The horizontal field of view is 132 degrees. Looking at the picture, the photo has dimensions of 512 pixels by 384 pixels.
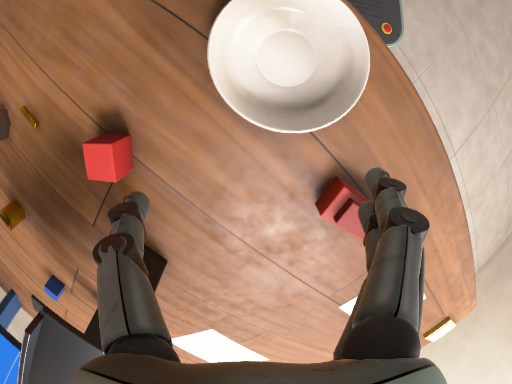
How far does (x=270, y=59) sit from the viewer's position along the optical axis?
215 millimetres

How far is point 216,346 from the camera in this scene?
0.505 meters

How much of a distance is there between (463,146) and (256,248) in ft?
5.231

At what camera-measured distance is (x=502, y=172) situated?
3.513ft

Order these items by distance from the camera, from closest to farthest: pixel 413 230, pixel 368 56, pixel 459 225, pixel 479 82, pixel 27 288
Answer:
pixel 413 230, pixel 368 56, pixel 459 225, pixel 27 288, pixel 479 82

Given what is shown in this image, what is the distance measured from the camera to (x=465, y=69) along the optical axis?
779mm

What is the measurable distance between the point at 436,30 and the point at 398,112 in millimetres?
1238

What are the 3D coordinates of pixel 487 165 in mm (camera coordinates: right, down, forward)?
(1826, -209, 1052)

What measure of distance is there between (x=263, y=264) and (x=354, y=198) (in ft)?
0.605

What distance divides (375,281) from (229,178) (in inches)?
9.86

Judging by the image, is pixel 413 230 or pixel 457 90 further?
pixel 457 90

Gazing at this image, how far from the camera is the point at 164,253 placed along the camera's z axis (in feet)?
1.141

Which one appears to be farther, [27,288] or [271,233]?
[27,288]

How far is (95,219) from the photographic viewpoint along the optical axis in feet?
1.049

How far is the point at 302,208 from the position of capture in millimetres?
307

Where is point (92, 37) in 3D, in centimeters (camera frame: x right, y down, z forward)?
(-22.4, -21.1, 19.1)

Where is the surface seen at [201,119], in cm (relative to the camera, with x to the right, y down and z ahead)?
(-6.6, -8.7, 25.2)

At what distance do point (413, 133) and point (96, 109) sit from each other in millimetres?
450

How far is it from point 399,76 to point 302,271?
0.341m

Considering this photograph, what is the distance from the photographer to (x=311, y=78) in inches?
8.78

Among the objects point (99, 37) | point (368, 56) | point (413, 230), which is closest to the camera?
point (413, 230)

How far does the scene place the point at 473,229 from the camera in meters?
1.328

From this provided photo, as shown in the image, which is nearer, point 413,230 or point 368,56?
point 413,230
